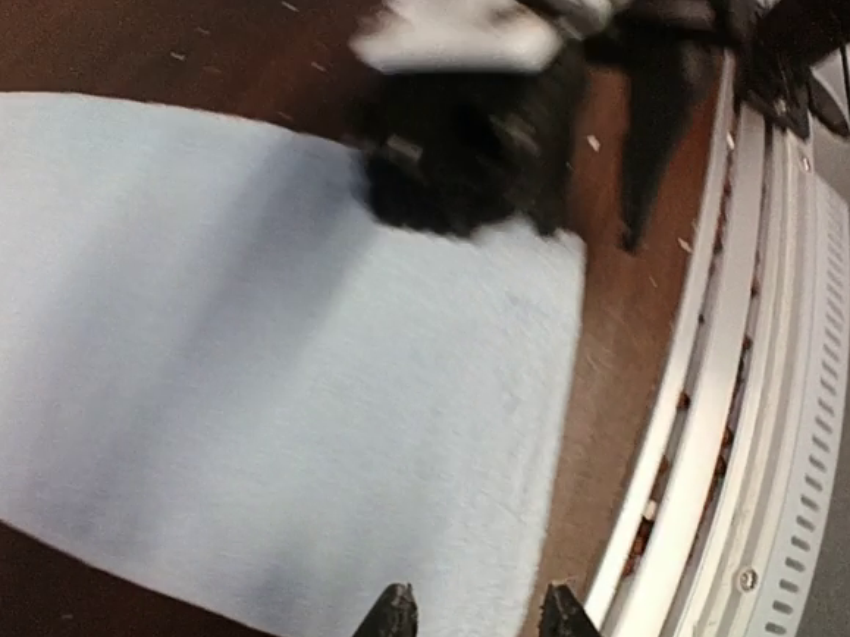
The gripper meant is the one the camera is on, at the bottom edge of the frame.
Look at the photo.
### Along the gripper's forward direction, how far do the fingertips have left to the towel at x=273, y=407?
7.3 centimetres

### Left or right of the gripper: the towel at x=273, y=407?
left

